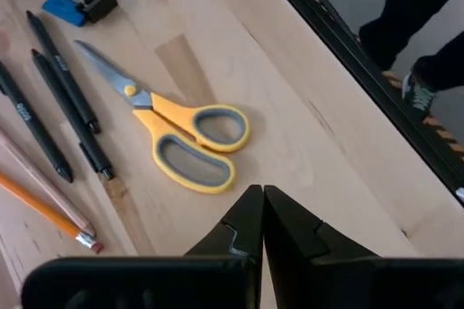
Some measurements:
Input: Which way, right or left, should you tell someone standing in front of the camera and facing it to turn so the wooden pencil seen at x=15, y=153 is straight ahead?
Output: right
Input: Turning the photo upside down by flipping it top to bottom, on which side would the wooden pencil seen at x=15, y=153 appear, left or right?
Output: left
